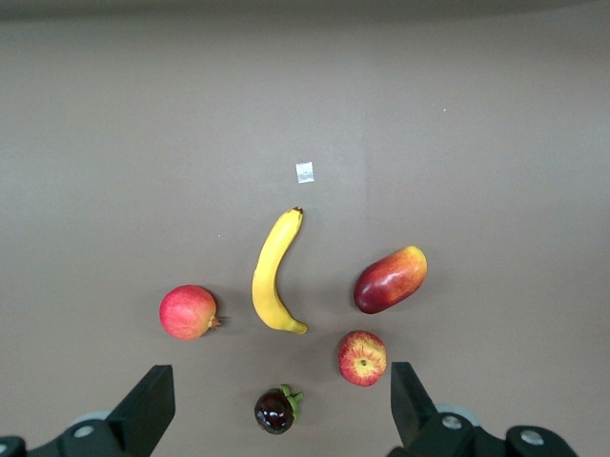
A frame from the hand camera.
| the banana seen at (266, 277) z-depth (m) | 0.54 |
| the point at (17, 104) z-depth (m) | 0.56 |
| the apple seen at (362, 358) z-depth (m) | 0.51 |
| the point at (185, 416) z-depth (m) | 0.58 |
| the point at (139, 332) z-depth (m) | 0.58 |
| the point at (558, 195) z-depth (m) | 0.55 |
